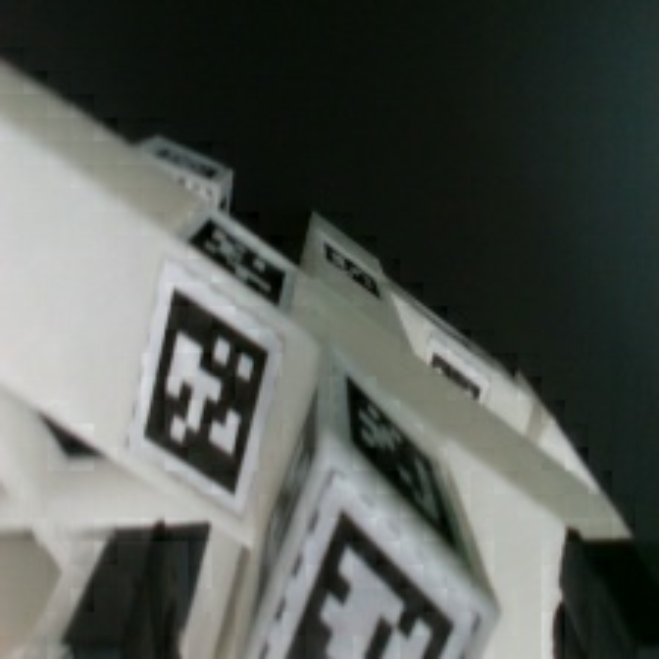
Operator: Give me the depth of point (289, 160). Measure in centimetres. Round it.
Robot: 19 cm
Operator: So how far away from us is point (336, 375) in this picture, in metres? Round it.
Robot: 0.08 m
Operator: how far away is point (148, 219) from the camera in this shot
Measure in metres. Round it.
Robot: 0.09 m
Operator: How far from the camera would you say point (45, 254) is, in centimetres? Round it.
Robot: 8 cm
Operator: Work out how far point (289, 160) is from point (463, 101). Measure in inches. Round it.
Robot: 3 in
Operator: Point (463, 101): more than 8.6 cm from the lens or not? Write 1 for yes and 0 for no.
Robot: 1
